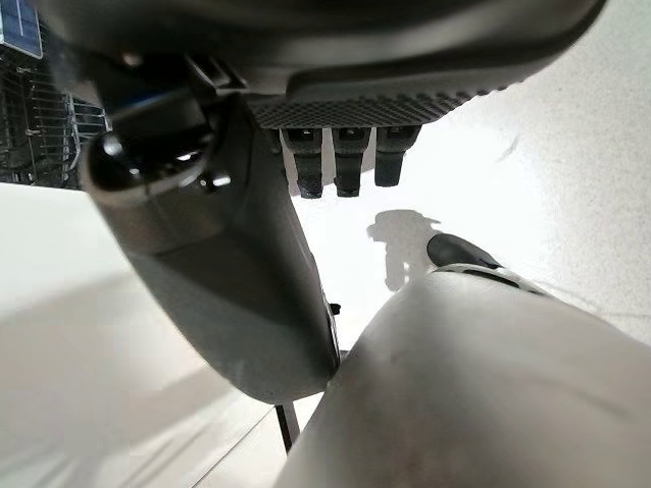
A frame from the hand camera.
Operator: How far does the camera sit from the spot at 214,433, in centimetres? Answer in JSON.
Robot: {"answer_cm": 49.4}
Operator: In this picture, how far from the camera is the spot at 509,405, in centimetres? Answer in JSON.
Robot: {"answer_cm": 6.1}
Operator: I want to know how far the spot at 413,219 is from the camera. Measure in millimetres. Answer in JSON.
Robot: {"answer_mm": 635}
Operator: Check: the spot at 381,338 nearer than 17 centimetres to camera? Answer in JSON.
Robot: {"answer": true}
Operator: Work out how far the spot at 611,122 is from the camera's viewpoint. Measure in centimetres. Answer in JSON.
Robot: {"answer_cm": 56.2}
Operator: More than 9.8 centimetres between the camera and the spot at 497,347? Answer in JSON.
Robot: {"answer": false}
